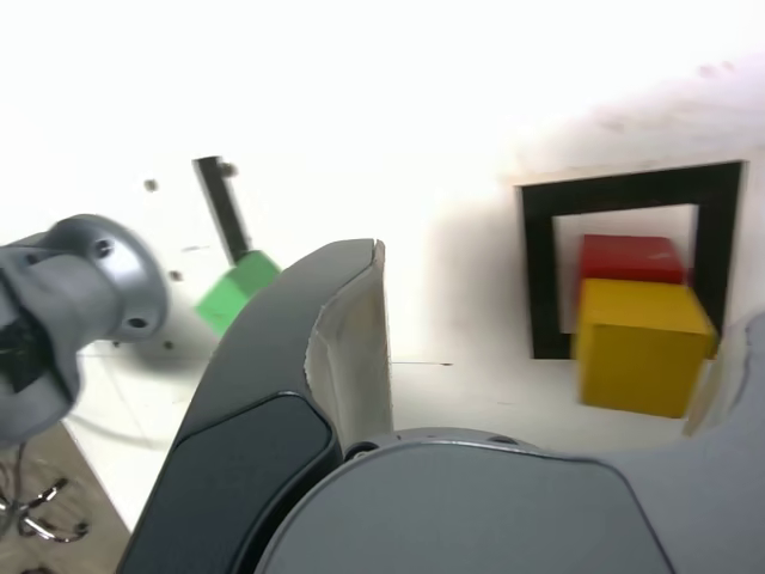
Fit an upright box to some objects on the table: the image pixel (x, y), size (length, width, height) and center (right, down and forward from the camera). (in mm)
1. yellow cube: [640, 347], [43, 40, 81], [109, 13, 211] mm
2. red cube: [614, 257], [40, 9, 40], [114, -16, 219] mm

